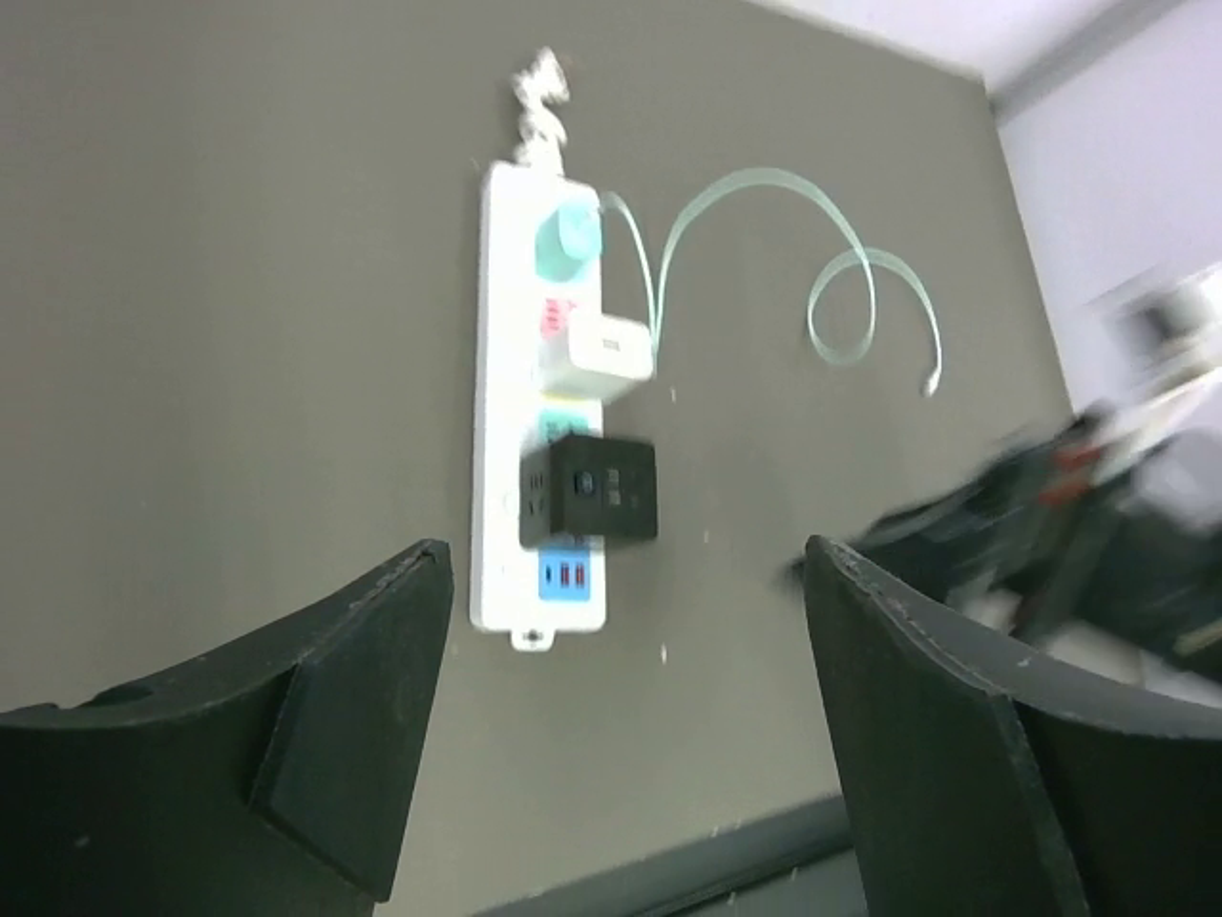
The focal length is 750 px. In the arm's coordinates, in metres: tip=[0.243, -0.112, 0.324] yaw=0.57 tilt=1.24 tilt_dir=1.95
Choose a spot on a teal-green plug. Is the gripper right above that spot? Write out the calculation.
Teal-green plug: pixel (566, 239)
Spot straight below the gripper: (360, 651)
Gap right in the picture: about 0.088 m
Gap up in the picture: about 0.254 m
Picture right, in the arm's axes = (cos(yaw), sin(yaw)) = (cos(0.57), sin(0.57)) = (0.842, 0.540)
Picture up, in the arm's axes = (-sin(yaw), cos(yaw)) = (-0.540, 0.842)
Move = gap right * picture right + gap up * picture up = 0.088 * (0.842, 0.540) + 0.254 * (-0.540, 0.842) = (-0.063, 0.261) m
New position = tip + move = (0.243, -0.112) + (-0.063, 0.261) = (0.180, 0.149) m
Distance to move = sqrt((-0.063)^2 + 0.261^2) = 0.268 m
Lined up (within 0.02 m)? 0.268 >= 0.02, so no
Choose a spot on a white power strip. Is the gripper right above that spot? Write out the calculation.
White power strip: pixel (531, 597)
Spot straight below the gripper: (360, 651)
Gap right in the picture: about 0.088 m
Gap up in the picture: about 0.032 m
Picture right, in the arm's axes = (cos(yaw), sin(yaw)) = (cos(0.57), sin(0.57)) = (0.842, 0.540)
Picture up, in the arm's axes = (-sin(yaw), cos(yaw)) = (-0.540, 0.842)
Move = gap right * picture right + gap up * picture up = 0.088 * (0.842, 0.540) + 0.032 * (-0.540, 0.842) = (0.057, 0.074) m
New position = tip + move = (0.243, -0.112) + (0.057, 0.074) = (0.300, -0.038) m
Distance to move = sqrt(0.057^2 + 0.074^2) = 0.093 m
Lined up (within 0.02 m)? 0.093 >= 0.02, so no
